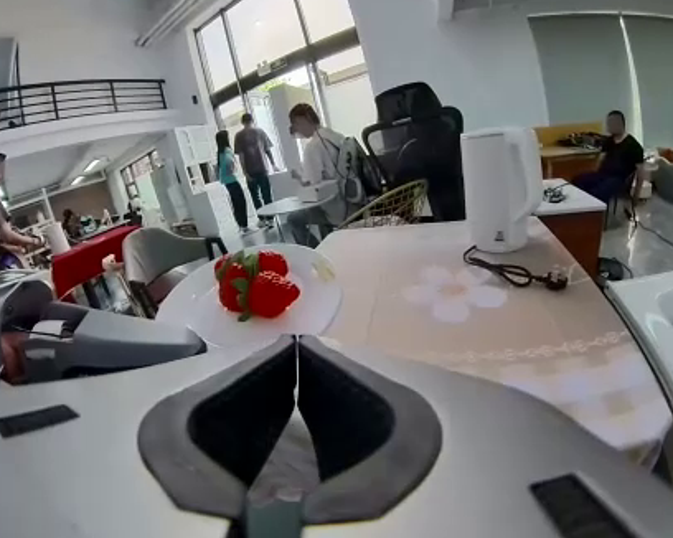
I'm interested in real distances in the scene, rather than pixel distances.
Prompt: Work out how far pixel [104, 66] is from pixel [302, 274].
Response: 21.7 ft

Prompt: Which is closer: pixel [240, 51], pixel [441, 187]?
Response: pixel [441, 187]

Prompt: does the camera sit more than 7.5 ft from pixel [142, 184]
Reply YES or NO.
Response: YES

